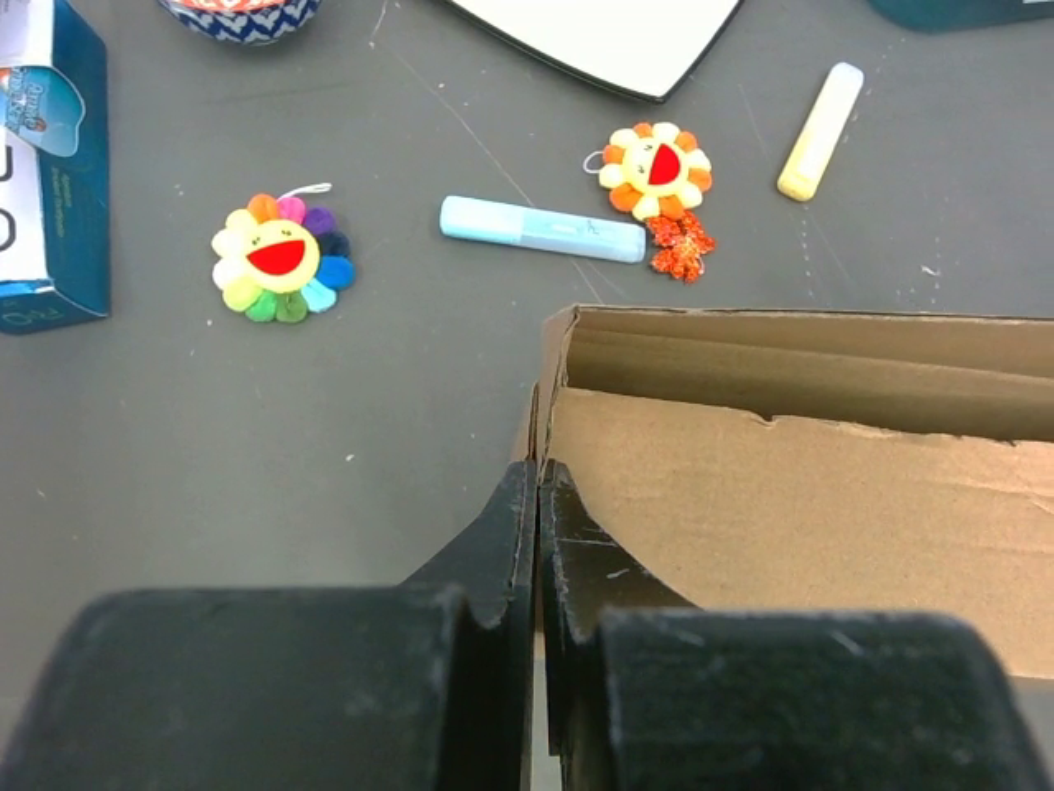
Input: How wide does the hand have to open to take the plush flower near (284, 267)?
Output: around 0.07 m
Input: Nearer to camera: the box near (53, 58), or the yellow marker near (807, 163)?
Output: the box
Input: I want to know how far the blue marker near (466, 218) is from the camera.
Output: around 0.36 m
